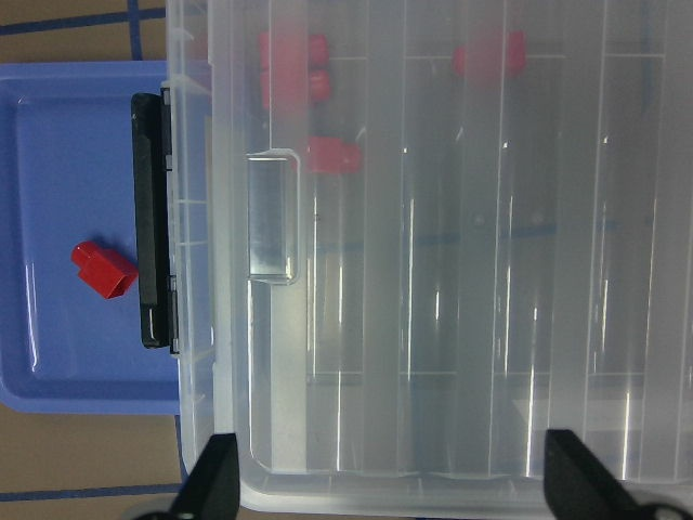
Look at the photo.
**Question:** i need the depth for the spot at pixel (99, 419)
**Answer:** It's 51.2 centimeters away.

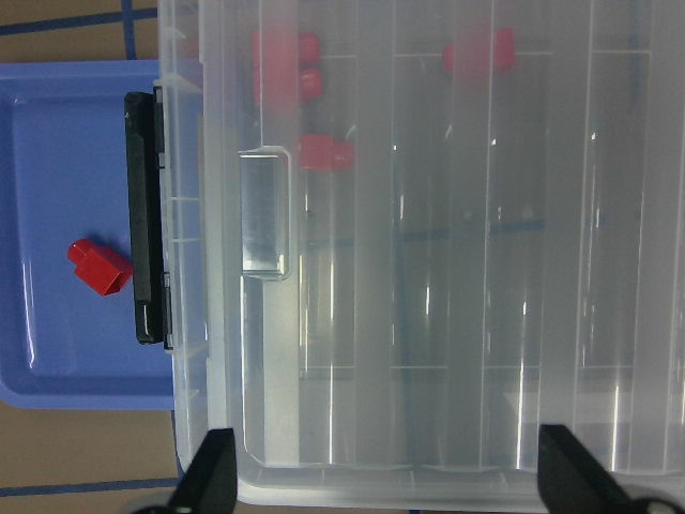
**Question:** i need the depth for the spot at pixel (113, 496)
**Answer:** It's 52.0 centimeters away.

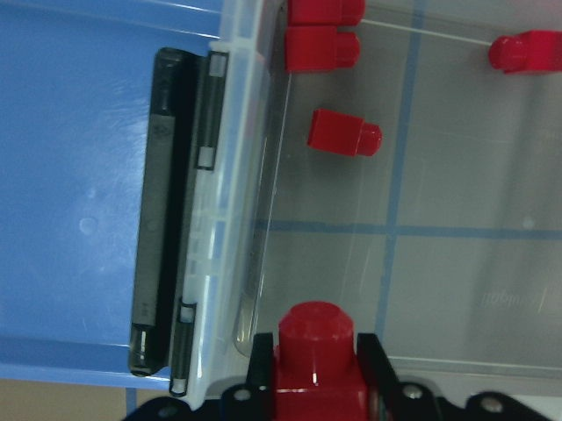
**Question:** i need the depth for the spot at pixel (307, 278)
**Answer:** It's 38.3 centimeters away.

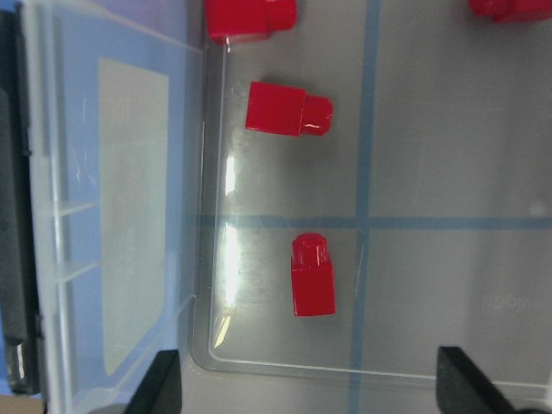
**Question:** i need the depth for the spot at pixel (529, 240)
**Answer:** It's 37.1 centimeters away.

